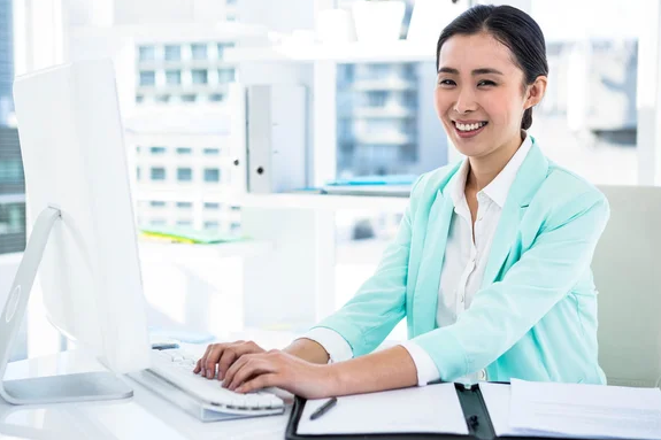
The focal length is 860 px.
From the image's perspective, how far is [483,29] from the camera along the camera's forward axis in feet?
5.03

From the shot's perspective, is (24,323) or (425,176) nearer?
(425,176)

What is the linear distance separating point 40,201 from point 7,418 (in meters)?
0.31

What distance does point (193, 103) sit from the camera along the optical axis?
2710mm

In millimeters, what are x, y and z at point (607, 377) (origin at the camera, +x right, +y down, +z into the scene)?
(537, 305, 1668)

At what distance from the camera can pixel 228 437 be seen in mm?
1022

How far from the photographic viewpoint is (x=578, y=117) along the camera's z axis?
3.29 m

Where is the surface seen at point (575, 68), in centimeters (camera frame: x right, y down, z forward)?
(100, -62, 352)

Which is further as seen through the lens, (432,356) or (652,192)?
(652,192)

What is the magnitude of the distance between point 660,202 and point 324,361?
0.73 metres

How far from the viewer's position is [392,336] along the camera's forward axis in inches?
108

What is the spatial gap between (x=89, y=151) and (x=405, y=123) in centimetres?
2069

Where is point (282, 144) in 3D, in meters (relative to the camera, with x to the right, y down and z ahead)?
(-0.14, -0.22, 2.45)

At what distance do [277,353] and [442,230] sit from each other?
0.52m

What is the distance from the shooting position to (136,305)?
104 cm

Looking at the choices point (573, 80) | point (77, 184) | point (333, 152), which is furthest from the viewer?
point (573, 80)

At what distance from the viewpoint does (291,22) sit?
2.70 metres

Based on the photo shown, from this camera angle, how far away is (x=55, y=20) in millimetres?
2801

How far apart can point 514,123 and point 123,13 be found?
5.85 feet

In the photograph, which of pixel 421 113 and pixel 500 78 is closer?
pixel 500 78

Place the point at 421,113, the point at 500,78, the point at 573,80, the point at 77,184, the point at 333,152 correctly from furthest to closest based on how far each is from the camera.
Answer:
the point at 421,113, the point at 573,80, the point at 333,152, the point at 500,78, the point at 77,184

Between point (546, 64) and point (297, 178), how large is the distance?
1.08 meters

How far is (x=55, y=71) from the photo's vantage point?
3.51 feet
